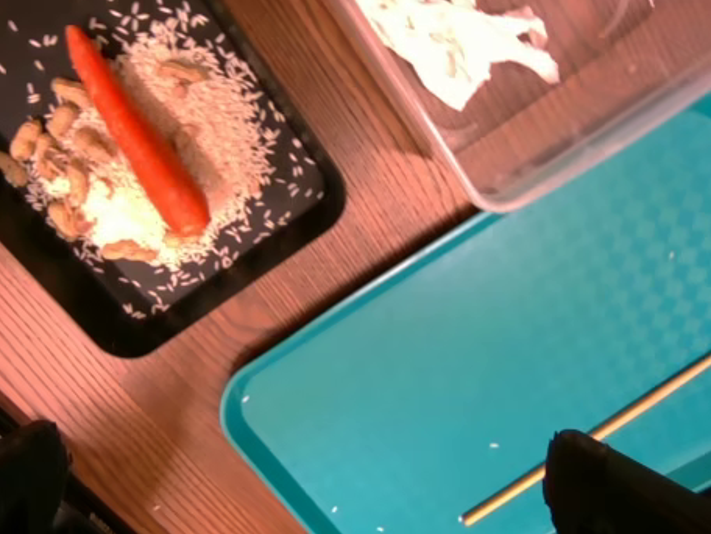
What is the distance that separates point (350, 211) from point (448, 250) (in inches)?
2.86

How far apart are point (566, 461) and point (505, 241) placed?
28.0 cm

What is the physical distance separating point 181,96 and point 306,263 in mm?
133

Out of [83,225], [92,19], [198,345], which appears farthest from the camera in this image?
[198,345]

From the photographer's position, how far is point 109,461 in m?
0.378

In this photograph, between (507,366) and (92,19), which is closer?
(92,19)

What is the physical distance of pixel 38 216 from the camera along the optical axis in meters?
0.310

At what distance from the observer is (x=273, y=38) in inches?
11.89

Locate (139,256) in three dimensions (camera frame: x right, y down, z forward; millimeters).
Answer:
(-142, -7, 322)

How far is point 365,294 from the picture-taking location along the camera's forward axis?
1.162 feet

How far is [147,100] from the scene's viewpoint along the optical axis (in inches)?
11.64

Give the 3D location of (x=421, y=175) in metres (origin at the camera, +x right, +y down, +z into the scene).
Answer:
(0.043, -0.060, 0.340)

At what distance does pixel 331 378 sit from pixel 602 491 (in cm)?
30.3

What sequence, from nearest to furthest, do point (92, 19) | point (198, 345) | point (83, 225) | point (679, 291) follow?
point (92, 19) → point (83, 225) → point (198, 345) → point (679, 291)

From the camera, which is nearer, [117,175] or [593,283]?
[117,175]

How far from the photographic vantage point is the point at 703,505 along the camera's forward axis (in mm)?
69

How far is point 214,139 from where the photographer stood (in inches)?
12.17

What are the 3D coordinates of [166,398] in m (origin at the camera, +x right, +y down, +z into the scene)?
(-0.142, 0.099, 0.368)

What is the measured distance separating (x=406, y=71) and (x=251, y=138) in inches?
4.10

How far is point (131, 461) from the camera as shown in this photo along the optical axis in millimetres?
380

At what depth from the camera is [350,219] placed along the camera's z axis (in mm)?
344

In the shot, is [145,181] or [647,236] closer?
[145,181]

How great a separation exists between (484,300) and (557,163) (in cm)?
13.4
